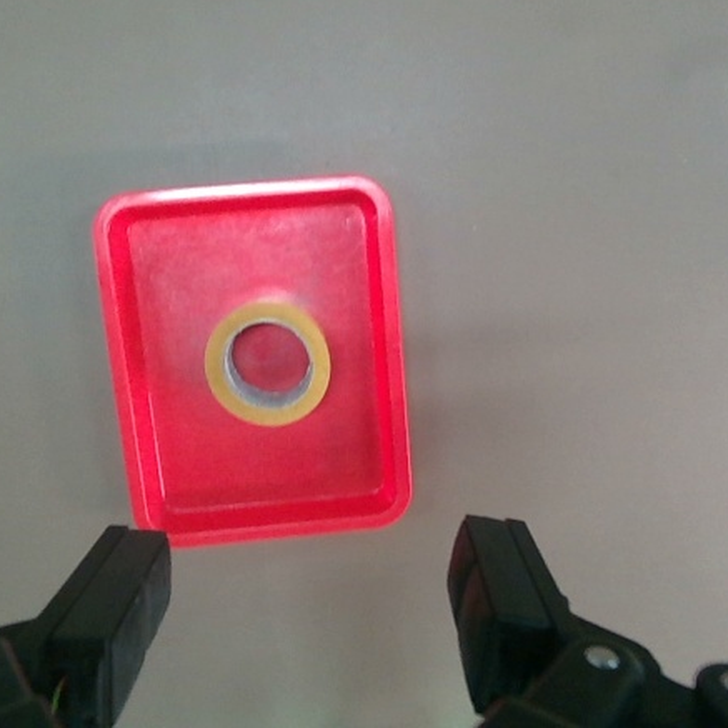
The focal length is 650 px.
**If the robot shifts sideways to the camera's right, does it go away from or toward the red tray near column 249, row 295?**
away from

**To describe the tape compared to the red tray near column 249, row 295 in real life, which word is accurate, smaller or bigger?**
smaller

